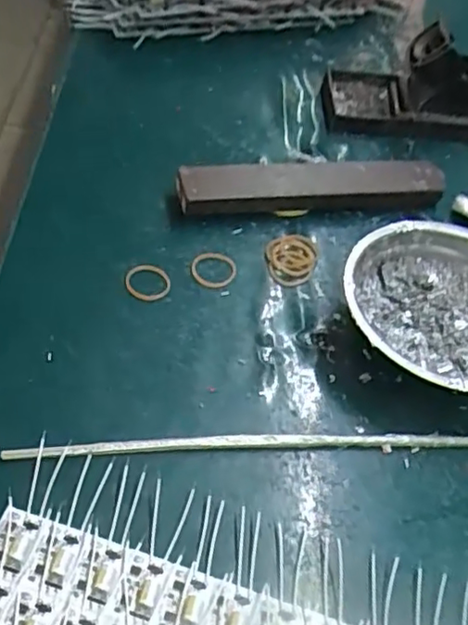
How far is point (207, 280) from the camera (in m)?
0.415
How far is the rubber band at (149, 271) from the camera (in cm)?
40.8
